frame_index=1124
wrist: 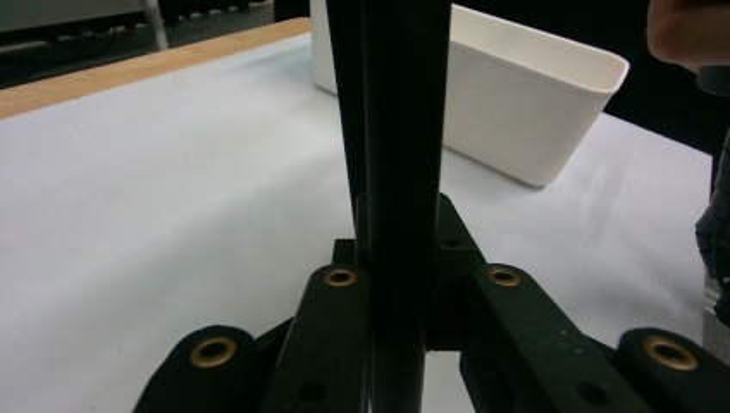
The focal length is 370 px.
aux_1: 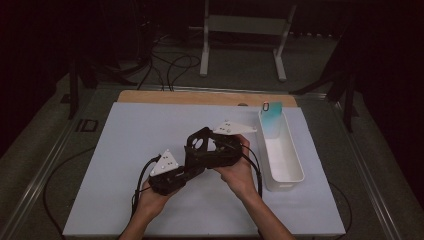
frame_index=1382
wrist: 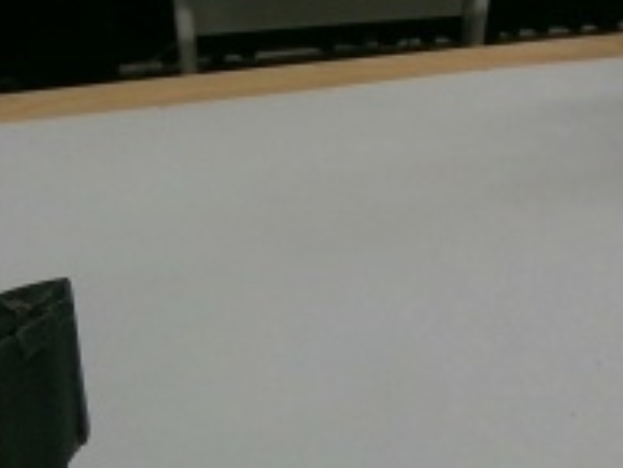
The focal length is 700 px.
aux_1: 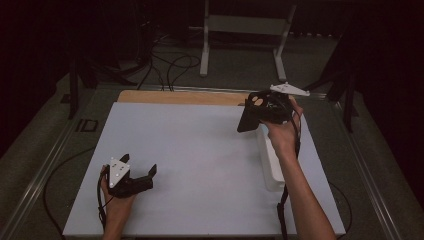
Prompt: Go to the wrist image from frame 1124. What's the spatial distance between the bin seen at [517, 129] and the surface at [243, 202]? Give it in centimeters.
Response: Straight line: 21.8 centimetres.

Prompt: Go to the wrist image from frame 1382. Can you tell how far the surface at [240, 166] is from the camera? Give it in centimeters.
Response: I'd estimate 33.5 centimetres.

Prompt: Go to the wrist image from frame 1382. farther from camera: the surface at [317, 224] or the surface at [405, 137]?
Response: the surface at [405, 137]

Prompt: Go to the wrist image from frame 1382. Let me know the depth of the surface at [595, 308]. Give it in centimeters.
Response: Estimated at 24.3 centimetres.

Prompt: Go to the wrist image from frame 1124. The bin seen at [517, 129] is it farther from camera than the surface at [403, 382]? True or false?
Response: true

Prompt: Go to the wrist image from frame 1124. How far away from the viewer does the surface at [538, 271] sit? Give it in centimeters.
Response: Around 25.7 centimetres.

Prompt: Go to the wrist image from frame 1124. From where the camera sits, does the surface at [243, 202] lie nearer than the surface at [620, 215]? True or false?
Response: true

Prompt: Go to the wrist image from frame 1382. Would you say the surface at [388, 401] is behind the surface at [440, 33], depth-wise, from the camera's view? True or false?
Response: false

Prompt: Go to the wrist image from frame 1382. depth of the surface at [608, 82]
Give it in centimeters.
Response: It's roughly 43.0 centimetres from the lens.

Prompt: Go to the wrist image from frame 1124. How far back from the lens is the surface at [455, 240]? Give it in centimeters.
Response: Somewhere near 9.3 centimetres.

